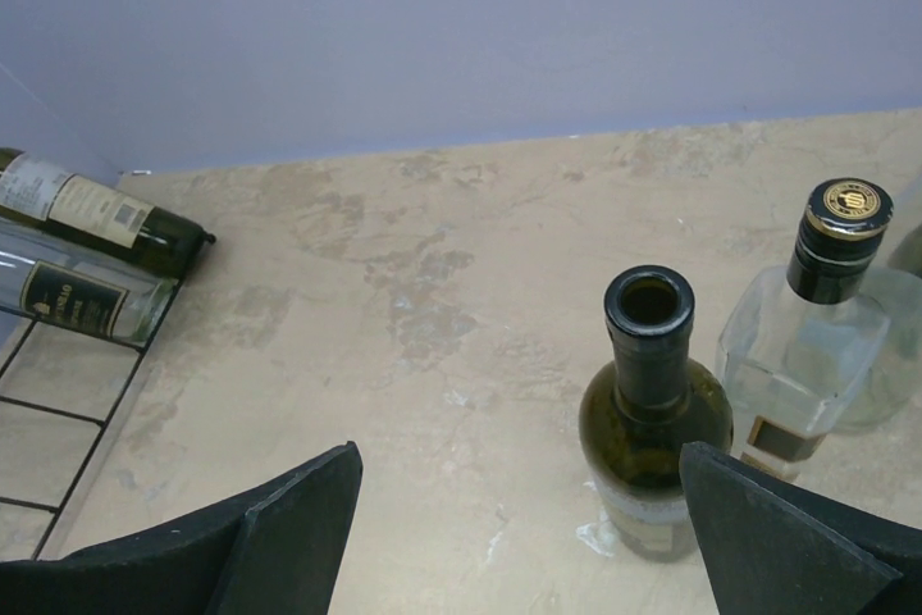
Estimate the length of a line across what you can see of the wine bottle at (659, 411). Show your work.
True span ≈ 7.0 cm
Endpoints: (580, 437), (723, 391)
Apparent span = √((723 - 580)² + (437 - 391)²) = 150 px
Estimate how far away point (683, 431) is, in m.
0.24
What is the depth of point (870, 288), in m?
0.30
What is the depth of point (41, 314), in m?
0.55
